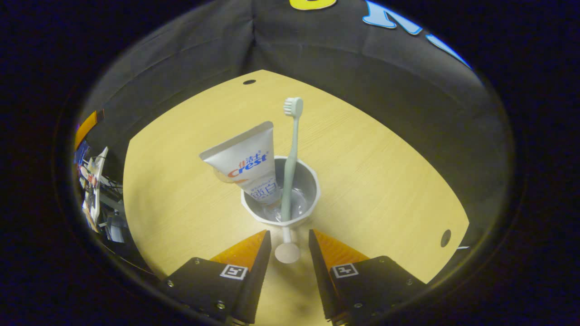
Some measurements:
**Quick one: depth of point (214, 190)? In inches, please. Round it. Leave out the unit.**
9

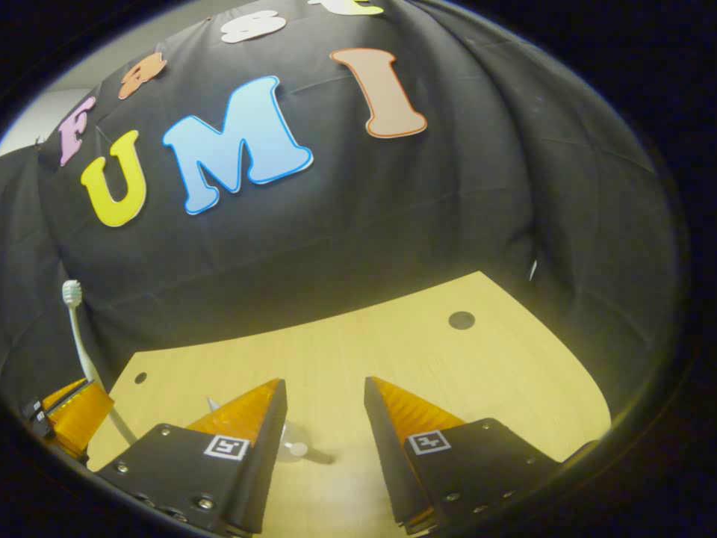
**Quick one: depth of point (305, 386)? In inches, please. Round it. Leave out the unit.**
15

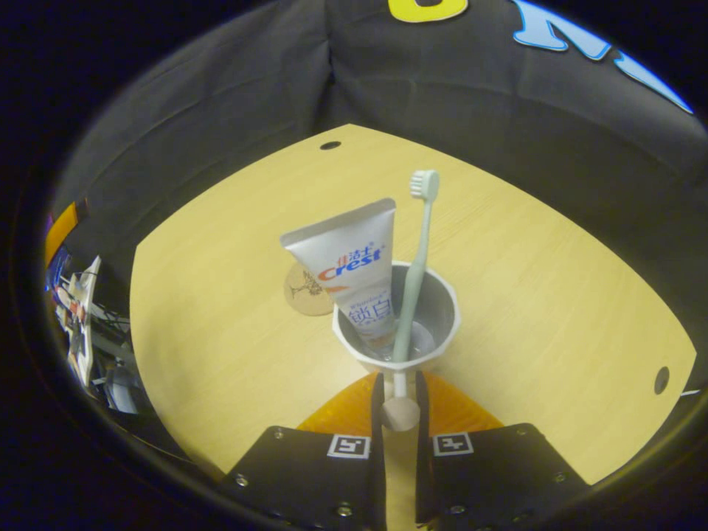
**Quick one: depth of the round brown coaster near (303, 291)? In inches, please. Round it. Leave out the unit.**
11

